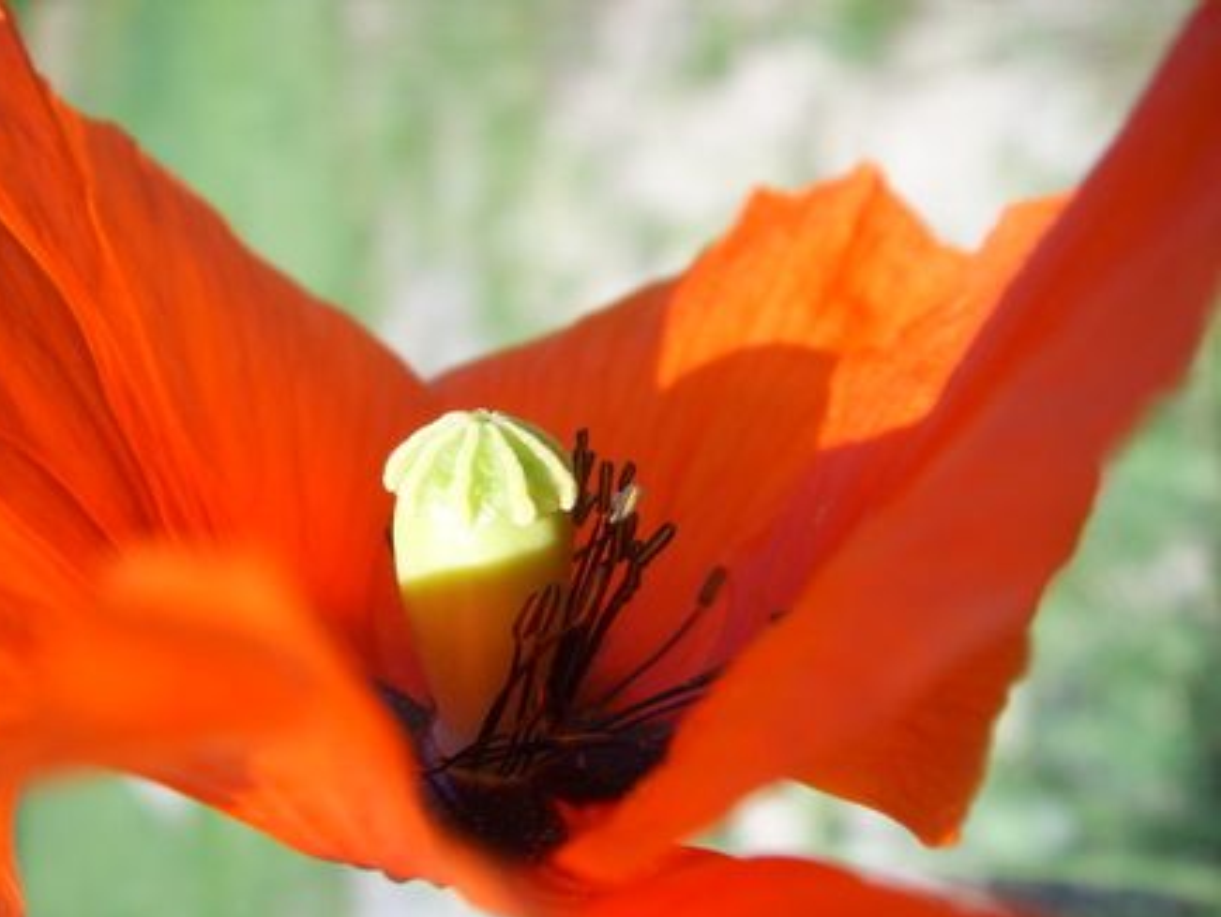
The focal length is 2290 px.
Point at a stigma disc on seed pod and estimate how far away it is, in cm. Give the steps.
Pixel: (476, 549)
Opposite edges: (454, 749), (490, 412)
Span in pixels = √((490 - 454)² + (749 - 412)²) = 339 px
Real span ≈ 1.5 cm
Distance = focal length × real span / span in pixels = 2290 × 1.5 / 339 = 10.1 cm
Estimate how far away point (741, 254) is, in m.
0.115
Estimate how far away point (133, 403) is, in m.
0.103
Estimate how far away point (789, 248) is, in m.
0.114
